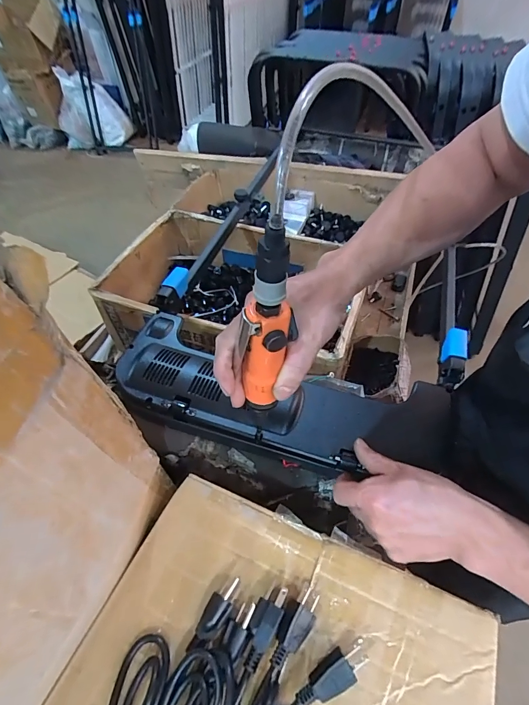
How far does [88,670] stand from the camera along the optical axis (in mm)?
300

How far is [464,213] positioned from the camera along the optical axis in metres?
0.382

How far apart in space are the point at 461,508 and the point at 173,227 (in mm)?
883

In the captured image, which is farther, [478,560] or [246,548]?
[246,548]

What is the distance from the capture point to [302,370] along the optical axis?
32.3 cm

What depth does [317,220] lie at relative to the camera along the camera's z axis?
43.19 inches

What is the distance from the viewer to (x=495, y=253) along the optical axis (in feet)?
3.729

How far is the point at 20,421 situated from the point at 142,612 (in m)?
0.235

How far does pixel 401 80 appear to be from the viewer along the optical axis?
988mm

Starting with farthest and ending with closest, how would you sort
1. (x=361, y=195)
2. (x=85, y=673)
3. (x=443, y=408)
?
1. (x=361, y=195)
2. (x=443, y=408)
3. (x=85, y=673)

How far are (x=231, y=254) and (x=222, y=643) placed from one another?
83.1 centimetres

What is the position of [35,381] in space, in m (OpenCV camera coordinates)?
(-0.141, 0.018, 0.222)

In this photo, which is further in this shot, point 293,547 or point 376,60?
point 376,60

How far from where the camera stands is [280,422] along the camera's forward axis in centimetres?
46.1

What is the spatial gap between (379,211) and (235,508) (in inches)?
14.00

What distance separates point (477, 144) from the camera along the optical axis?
1.180ft

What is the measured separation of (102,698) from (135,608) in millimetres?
64

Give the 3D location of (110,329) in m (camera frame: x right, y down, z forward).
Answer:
(-0.355, -0.050, 0.832)

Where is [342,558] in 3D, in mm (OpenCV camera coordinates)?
(79, 209, 346)

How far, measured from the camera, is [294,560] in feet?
1.143

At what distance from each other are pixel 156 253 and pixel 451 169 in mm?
721

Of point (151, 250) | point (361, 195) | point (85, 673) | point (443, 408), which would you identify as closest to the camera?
point (85, 673)

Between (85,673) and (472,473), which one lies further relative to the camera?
(472,473)
